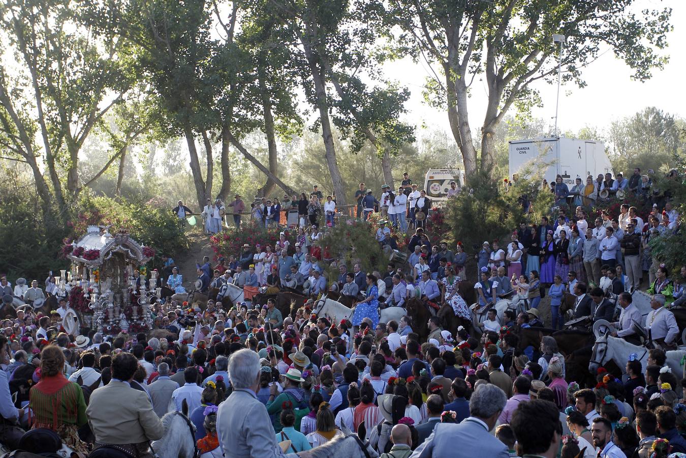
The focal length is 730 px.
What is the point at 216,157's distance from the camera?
250ft

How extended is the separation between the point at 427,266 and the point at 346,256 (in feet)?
11.0

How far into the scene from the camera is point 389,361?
31.0 feet

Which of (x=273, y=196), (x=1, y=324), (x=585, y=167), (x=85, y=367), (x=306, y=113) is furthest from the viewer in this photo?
(x=273, y=196)

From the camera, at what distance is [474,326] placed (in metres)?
16.2

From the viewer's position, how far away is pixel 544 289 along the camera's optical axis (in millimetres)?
18000

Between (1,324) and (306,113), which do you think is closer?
(1,324)

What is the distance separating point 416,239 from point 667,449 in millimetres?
15140

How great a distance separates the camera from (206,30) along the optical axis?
108ft

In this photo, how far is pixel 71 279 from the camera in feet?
66.2

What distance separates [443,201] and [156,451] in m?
20.9

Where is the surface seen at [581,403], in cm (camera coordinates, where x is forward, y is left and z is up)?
(732, -238, -174)

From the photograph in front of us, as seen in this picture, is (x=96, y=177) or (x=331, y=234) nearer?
(x=331, y=234)

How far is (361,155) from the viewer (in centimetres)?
4844

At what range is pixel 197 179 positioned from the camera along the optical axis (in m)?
35.7

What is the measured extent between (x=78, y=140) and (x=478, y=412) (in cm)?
3391

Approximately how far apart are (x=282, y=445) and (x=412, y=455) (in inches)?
75.7

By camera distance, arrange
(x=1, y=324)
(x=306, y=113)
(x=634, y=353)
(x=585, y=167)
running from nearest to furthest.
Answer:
(x=634, y=353), (x=1, y=324), (x=585, y=167), (x=306, y=113)

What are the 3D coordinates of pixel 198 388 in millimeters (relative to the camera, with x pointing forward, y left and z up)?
(7992, 1570, -1731)

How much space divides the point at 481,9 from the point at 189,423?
24575 mm

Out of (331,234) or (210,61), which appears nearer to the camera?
(331,234)

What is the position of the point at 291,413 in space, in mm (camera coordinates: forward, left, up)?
(6738, 469, -1698)

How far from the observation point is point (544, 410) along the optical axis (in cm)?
416
